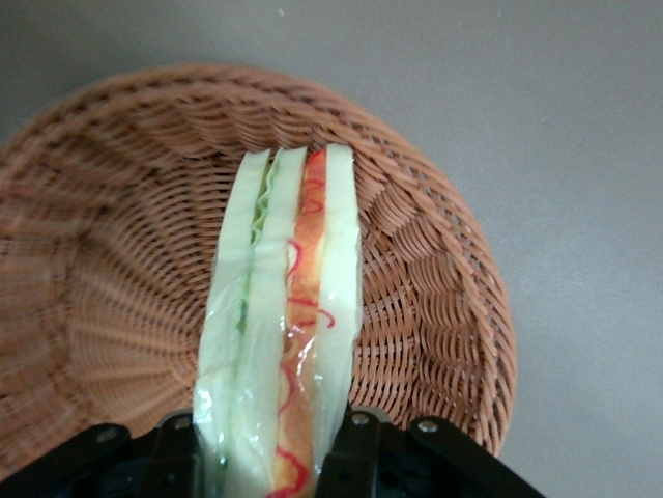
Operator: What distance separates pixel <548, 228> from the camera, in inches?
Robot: 9.0 inches
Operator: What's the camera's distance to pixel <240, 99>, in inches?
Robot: 7.0 inches
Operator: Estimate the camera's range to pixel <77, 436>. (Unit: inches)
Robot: 4.2 inches
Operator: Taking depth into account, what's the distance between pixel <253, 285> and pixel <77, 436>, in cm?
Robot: 6.1 centimetres
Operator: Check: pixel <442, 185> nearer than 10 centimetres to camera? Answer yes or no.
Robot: No
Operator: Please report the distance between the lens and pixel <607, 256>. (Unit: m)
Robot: 0.229 metres
